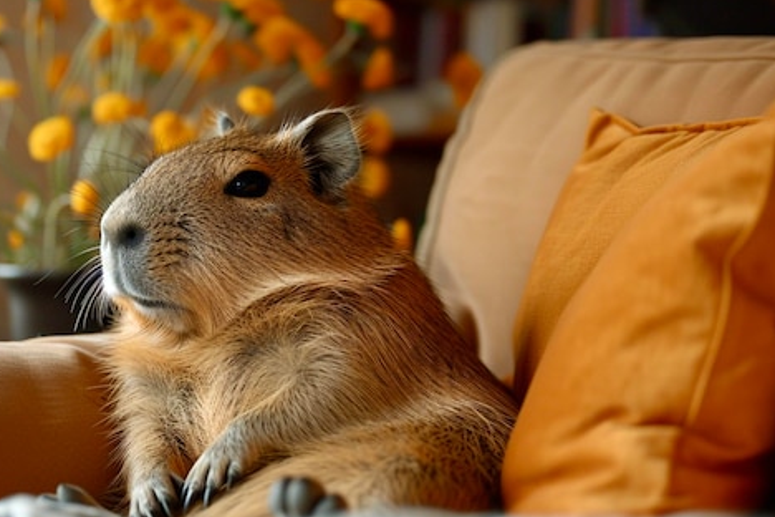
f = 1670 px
Camera distance of the sofa cushion seen at (663, 322)?
a: 0.72 meters
b: 0.35 meters
c: 1.50 meters
d: 0.17 meters

c

